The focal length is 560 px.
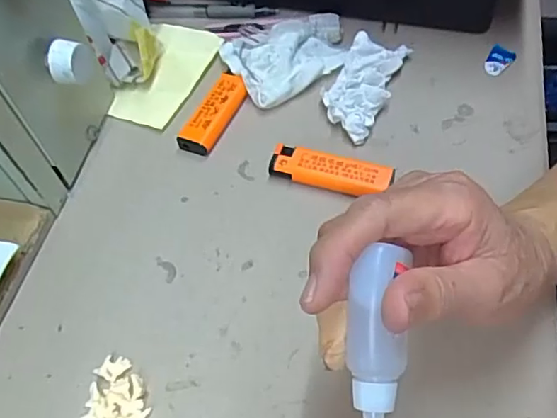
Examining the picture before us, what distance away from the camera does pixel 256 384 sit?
0.984 ft

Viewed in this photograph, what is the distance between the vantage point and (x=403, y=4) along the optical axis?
42.1 centimetres

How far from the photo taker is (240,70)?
410 mm

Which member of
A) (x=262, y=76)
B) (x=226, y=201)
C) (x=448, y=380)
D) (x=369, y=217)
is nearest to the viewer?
(x=369, y=217)

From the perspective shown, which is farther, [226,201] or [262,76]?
[262,76]

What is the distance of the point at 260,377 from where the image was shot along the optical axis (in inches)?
11.87

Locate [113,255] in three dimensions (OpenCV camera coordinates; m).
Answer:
(-0.099, 0.028, 0.351)

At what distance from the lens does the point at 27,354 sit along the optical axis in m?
0.324

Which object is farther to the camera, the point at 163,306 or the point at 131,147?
the point at 131,147

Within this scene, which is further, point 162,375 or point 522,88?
point 522,88

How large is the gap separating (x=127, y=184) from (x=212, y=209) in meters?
0.063

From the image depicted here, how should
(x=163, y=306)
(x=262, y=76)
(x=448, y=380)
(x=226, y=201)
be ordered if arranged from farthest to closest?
(x=262, y=76)
(x=226, y=201)
(x=163, y=306)
(x=448, y=380)

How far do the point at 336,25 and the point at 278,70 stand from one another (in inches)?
2.82

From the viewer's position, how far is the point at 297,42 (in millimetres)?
424

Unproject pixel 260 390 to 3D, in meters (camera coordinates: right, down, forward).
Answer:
(-0.009, 0.095, 0.298)

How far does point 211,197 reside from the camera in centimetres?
37.2

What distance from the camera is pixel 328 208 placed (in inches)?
14.03

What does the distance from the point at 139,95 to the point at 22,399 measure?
0.218 metres

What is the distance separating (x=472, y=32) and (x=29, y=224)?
0.351 metres

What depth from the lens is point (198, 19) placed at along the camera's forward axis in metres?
0.471

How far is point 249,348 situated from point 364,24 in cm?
28.6

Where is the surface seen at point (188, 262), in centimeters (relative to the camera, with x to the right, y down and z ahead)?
(-5.4, 3.2, 34.6)

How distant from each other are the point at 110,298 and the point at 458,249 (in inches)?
8.12
